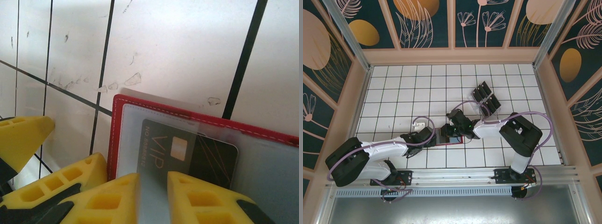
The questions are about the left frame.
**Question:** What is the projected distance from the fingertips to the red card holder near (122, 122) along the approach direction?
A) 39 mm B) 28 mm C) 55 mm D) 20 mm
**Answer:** A

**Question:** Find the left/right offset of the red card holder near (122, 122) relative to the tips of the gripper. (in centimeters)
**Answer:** Left 2.0 cm.

